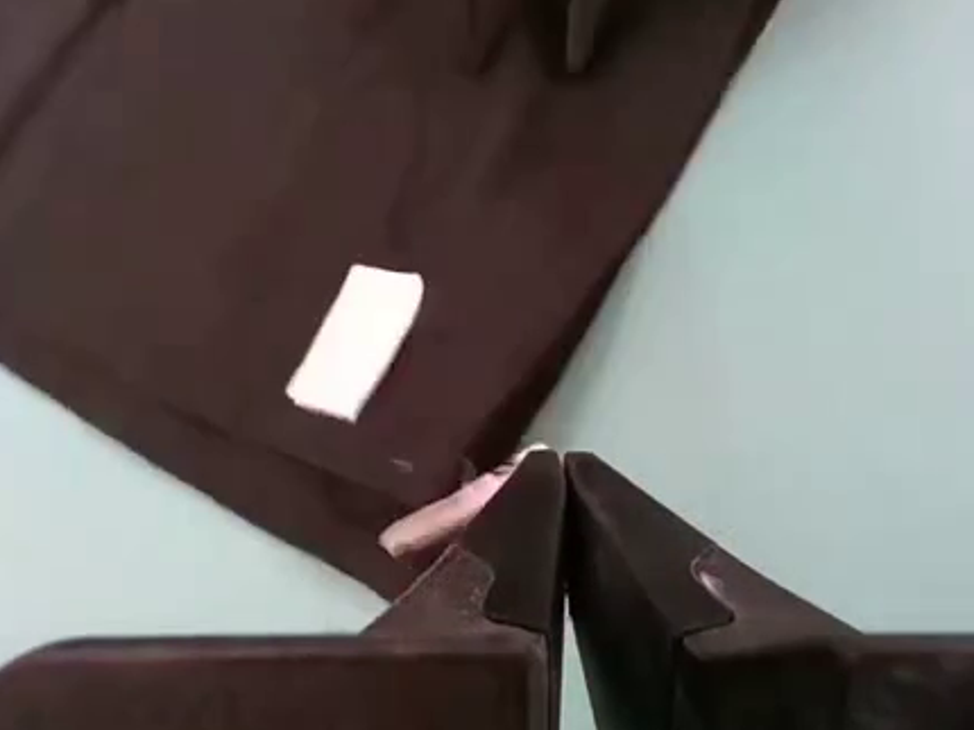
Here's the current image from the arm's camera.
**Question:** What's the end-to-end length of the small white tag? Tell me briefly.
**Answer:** Looks like 4.1 centimeters.

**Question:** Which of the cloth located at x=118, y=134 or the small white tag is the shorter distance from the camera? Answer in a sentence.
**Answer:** It looks like the small white tag is nearer.

